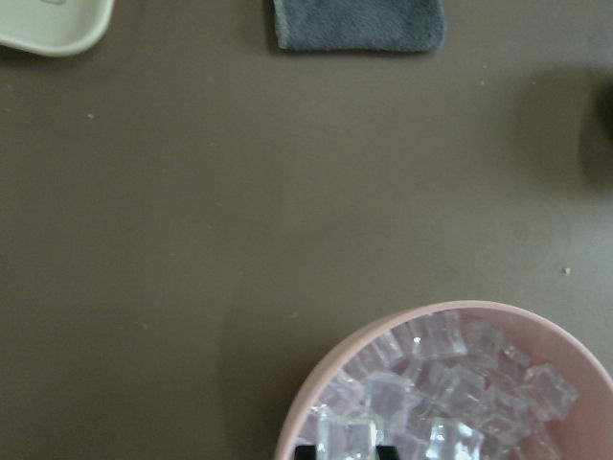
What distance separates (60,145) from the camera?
27.0 centimetres

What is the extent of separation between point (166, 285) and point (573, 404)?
25.1cm

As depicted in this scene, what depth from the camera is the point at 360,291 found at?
30.7cm

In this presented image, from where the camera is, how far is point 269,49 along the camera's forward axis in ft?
0.993

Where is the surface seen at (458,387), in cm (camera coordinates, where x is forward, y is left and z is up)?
(25.6, -8.7, -9.2)

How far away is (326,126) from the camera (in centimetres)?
30.8

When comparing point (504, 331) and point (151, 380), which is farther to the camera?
point (151, 380)

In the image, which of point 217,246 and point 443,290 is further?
point 443,290

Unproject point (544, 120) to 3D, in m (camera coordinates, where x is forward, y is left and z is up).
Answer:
(0.349, -0.187, 0.085)

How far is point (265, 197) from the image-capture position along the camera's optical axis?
296mm

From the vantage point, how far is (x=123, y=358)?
27.0 cm

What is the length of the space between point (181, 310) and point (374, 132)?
0.179 m

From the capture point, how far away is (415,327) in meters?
0.244

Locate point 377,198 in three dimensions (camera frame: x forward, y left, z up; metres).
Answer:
(0.314, -0.050, 0.021)

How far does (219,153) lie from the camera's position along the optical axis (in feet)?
0.955

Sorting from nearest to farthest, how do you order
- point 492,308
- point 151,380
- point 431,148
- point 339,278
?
point 492,308 → point 151,380 → point 339,278 → point 431,148

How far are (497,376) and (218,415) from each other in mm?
172

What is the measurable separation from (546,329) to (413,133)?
0.529 feet

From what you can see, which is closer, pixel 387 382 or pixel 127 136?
pixel 387 382

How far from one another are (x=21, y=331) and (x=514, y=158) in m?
0.356

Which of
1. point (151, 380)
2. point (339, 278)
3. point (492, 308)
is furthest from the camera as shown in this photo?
point (339, 278)

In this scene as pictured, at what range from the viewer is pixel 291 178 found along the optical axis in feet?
0.987

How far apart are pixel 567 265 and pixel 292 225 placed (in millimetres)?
220
